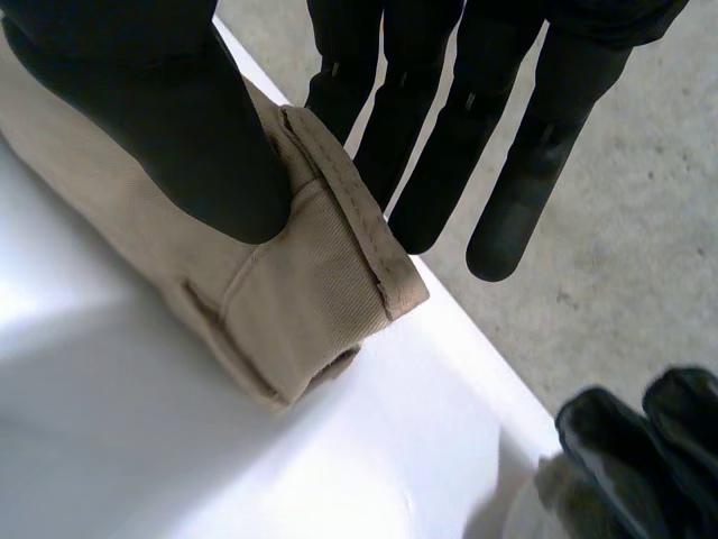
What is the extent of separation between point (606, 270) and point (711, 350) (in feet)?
0.457

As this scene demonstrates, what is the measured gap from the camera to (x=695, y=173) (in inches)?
18.30

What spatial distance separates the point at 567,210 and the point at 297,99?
0.382 metres

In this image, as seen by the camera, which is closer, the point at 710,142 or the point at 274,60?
the point at 710,142

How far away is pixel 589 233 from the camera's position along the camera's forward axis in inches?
20.13

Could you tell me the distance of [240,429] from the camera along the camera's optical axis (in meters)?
0.191

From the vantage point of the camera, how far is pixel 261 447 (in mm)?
193

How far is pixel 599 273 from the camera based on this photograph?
514mm

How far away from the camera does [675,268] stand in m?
0.486

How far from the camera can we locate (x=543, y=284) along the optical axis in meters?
0.540

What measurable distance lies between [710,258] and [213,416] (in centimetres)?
53.3

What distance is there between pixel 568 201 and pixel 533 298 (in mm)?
123

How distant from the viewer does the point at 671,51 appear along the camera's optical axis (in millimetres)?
455

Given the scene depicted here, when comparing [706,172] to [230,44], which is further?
[230,44]

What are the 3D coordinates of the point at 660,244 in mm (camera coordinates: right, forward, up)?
(339, 487, 24)

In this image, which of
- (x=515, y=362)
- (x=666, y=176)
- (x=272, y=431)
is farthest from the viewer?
(x=515, y=362)

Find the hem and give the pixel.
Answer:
(347,226)

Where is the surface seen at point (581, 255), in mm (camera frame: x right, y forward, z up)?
(267, 518, 12)
